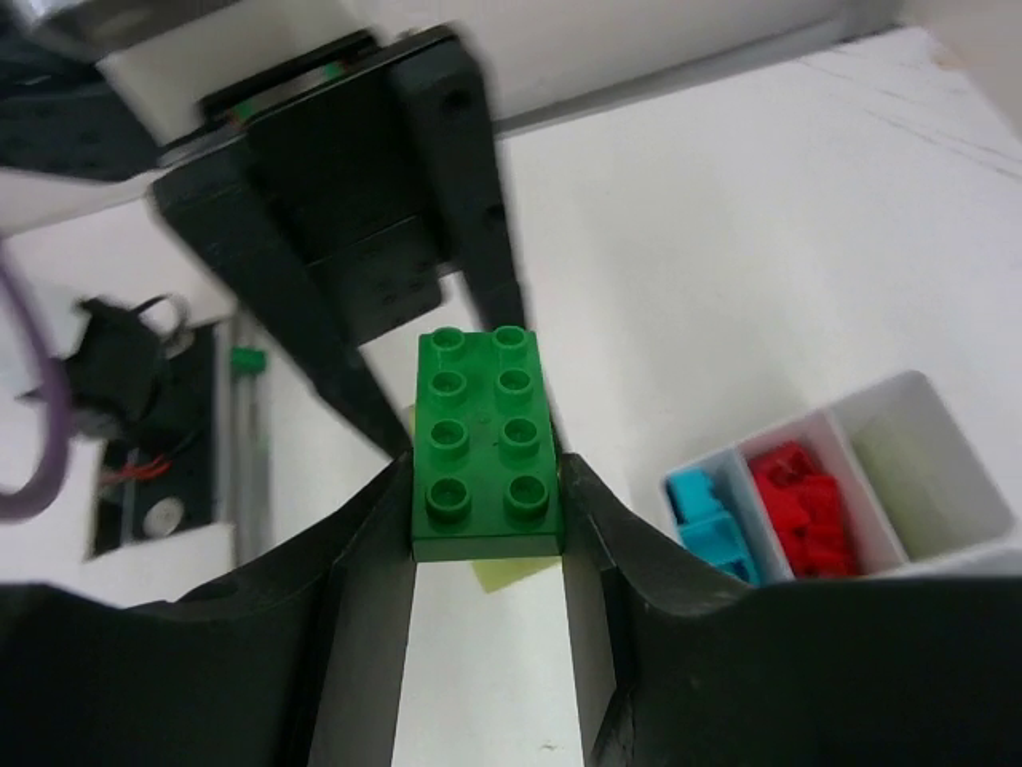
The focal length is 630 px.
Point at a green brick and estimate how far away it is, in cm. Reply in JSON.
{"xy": [487, 440], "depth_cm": 14.3}
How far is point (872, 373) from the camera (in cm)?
47.2
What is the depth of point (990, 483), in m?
0.299
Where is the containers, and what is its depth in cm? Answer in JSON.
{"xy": [934, 464], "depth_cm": 33.8}
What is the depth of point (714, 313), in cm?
51.5
